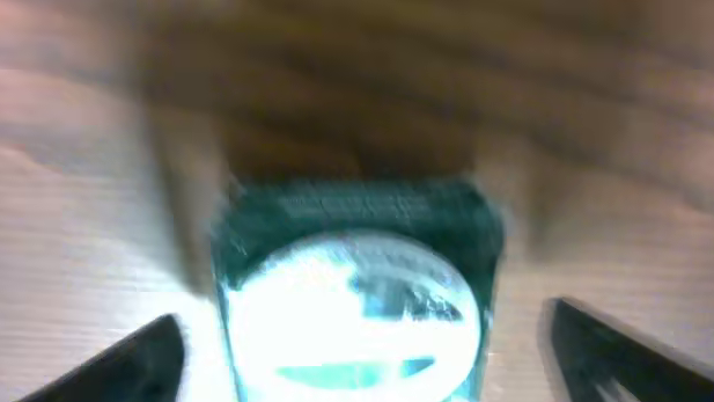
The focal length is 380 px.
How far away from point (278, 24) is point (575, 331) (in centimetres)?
9.5

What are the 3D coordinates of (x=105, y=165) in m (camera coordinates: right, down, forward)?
(-0.062, -0.009, 0.092)

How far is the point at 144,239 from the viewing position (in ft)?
0.33

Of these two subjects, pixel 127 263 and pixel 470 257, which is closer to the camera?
pixel 470 257

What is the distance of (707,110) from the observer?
3.82 inches

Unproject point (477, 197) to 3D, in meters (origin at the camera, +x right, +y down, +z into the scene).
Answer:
(0.032, -0.001, 0.101)

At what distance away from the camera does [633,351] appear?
0.223 ft

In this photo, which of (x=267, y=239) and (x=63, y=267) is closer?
(x=267, y=239)

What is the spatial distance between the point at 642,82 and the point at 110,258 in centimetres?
14.6

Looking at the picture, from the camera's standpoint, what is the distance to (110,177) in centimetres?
9.3

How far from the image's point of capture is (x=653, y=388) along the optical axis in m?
0.06

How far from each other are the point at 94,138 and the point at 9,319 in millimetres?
63

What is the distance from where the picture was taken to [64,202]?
95 millimetres

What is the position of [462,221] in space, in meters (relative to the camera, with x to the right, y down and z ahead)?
(0.023, 0.004, 0.081)

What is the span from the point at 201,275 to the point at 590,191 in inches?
4.37

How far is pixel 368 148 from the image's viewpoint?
0.10m

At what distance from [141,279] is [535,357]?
0.13 m

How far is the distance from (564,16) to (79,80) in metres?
0.11

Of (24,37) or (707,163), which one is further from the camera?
(707,163)

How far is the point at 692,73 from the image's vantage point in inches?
3.67

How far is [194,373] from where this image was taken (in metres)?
0.12
